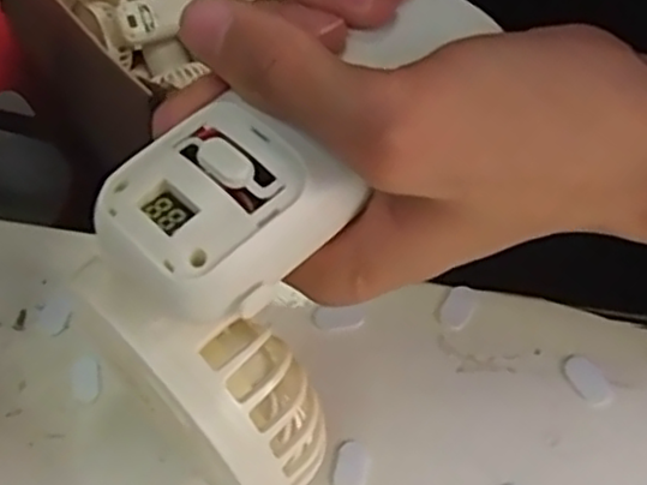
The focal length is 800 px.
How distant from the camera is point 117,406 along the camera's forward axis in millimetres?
271

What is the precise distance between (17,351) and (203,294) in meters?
0.142

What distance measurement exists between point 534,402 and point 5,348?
18.8cm

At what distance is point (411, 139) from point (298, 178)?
29mm

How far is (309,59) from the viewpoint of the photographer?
17.4 centimetres

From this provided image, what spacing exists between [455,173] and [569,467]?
0.140 meters

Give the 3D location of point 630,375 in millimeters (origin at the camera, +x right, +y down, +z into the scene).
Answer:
(103, 45, 283)

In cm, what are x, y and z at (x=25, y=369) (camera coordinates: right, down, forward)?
(-10.7, 4.6, 27.9)

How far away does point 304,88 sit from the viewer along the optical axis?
0.172 m

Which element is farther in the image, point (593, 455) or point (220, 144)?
point (593, 455)

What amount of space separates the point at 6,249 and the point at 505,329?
19.1 cm

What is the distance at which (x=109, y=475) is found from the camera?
260 millimetres

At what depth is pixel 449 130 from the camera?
0.165m

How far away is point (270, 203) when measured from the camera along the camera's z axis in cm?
17.8

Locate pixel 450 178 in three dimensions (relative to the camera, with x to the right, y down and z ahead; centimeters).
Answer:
(2.6, -1.3, 17.0)

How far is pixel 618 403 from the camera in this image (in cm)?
27.7

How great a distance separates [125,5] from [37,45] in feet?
0.451

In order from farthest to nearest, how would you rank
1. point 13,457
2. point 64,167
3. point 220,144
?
point 64,167 → point 13,457 → point 220,144

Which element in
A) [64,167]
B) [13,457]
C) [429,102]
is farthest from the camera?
[64,167]

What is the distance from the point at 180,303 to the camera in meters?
0.175

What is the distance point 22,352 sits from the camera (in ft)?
0.927

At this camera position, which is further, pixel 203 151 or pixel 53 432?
pixel 53 432
